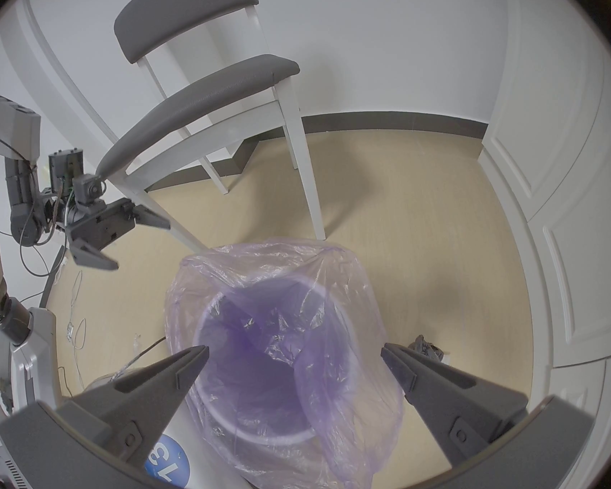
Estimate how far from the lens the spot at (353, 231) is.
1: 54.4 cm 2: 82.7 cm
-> 1
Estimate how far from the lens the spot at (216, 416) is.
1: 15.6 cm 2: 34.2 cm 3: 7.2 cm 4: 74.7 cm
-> 1
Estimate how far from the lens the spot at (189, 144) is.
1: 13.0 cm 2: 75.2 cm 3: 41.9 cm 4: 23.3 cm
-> 4
